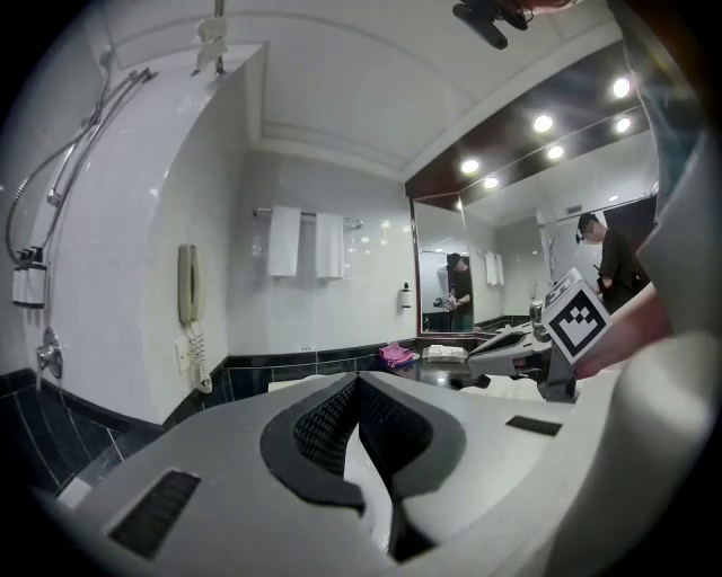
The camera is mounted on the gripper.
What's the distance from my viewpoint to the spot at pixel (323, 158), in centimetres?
The spot at pixel (323, 158) sits about 96.7 centimetres away.

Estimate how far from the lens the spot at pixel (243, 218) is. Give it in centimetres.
It's 77.2 centimetres away.

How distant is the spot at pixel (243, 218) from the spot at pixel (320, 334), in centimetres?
My estimate is 76.0 centimetres.

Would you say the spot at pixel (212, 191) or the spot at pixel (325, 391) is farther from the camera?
My answer is the spot at pixel (212, 191).

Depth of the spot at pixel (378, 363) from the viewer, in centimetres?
99.1 centimetres or so.

